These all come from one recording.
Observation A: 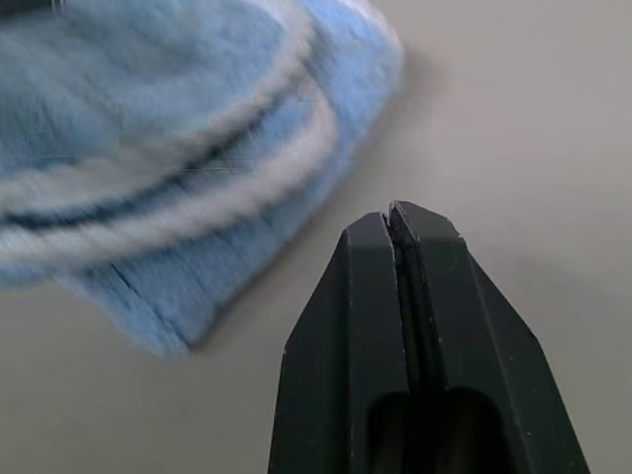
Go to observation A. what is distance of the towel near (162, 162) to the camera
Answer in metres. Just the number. 0.131
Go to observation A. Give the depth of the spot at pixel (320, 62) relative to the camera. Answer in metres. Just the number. 0.151
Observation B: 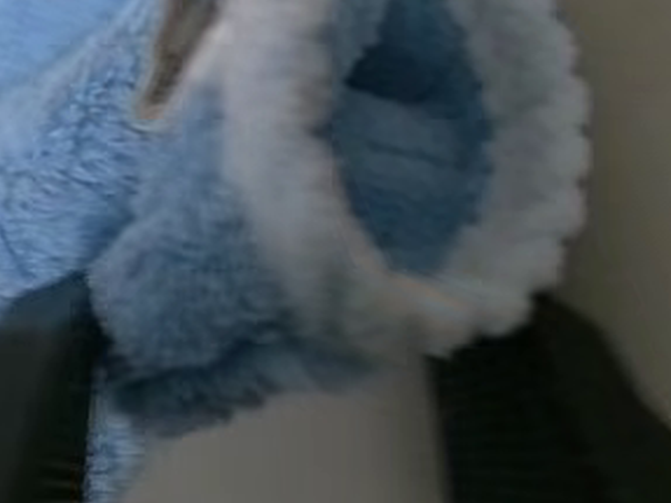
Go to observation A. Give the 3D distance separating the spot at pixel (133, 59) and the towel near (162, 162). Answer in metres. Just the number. 0.044
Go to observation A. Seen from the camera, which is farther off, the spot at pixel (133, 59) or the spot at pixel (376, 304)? spot at pixel (133, 59)
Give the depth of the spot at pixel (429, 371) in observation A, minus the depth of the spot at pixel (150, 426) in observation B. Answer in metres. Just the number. -0.024
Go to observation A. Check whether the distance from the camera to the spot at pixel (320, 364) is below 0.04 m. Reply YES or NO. NO.
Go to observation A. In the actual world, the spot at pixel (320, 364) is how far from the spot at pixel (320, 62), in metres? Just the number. 0.108
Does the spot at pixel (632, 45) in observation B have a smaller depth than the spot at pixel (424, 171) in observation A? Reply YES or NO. YES.
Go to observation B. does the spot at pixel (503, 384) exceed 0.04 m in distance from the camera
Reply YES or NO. YES.
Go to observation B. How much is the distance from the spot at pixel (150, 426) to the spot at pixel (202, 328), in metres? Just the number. 0.015
